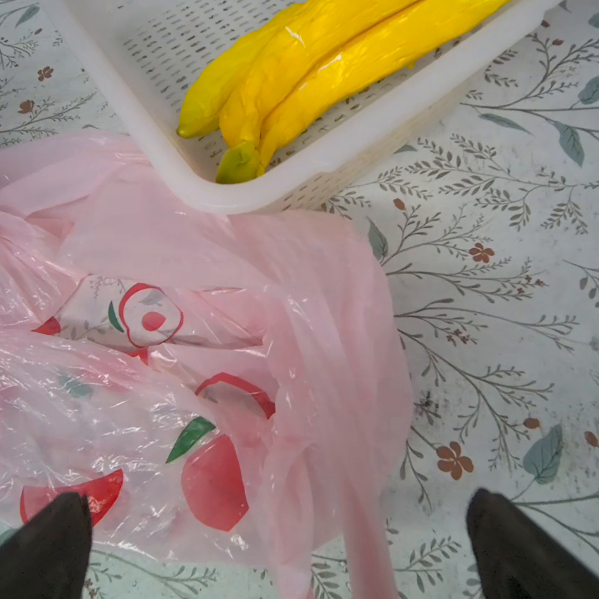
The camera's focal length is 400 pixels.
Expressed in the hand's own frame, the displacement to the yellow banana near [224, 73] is 4.7 centimeters left, 8.8 centimeters up and 28.0 centimeters forward.
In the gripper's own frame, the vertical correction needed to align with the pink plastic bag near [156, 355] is 6.8 centimeters down.
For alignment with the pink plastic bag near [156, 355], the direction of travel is left.
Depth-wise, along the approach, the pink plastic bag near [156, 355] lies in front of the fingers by 15.8 centimeters.
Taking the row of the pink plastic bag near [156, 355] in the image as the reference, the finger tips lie below it.
